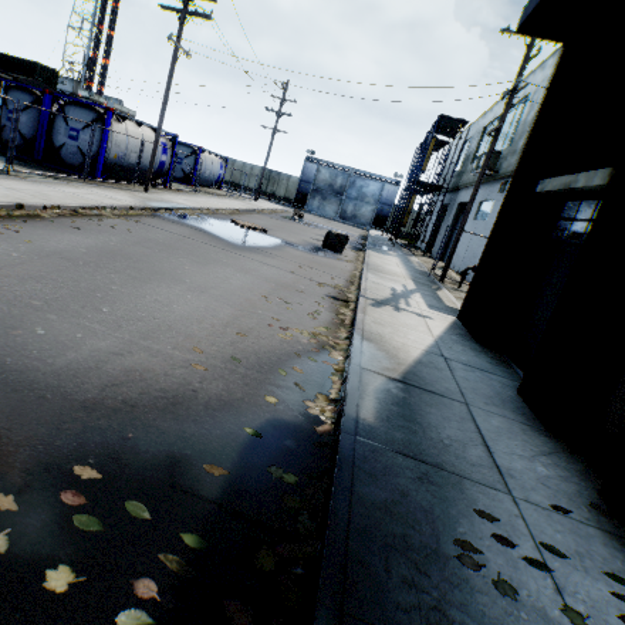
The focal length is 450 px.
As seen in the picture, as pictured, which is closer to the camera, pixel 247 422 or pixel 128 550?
pixel 128 550

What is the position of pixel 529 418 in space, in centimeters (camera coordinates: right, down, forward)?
(268, 130, 615)

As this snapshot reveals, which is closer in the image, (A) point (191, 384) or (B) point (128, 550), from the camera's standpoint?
(B) point (128, 550)

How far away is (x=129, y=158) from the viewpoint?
1996 centimetres

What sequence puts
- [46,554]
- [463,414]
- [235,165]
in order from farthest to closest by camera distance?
[235,165], [463,414], [46,554]

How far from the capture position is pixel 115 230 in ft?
34.2

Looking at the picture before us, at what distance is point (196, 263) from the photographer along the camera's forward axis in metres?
9.71

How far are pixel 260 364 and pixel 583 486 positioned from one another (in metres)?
3.42

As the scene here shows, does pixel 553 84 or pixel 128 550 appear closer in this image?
pixel 128 550

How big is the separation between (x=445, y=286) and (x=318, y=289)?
27.2ft

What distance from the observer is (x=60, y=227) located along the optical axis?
901 centimetres

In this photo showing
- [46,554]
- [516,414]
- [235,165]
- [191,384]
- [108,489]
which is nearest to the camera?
[46,554]

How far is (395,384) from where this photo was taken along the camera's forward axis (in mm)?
5779

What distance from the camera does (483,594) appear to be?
2866 millimetres

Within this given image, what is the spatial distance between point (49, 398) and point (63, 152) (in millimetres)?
18443

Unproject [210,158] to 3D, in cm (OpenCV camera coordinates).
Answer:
(-825, -1253, 3545)

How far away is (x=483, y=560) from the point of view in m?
3.16

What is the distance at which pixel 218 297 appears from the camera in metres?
7.70

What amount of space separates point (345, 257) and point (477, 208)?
961cm

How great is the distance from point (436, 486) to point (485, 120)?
30.9 metres

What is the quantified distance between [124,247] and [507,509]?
805cm

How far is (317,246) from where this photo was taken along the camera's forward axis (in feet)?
66.1

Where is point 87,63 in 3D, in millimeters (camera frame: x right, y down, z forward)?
(-34485, -38336, 64206)
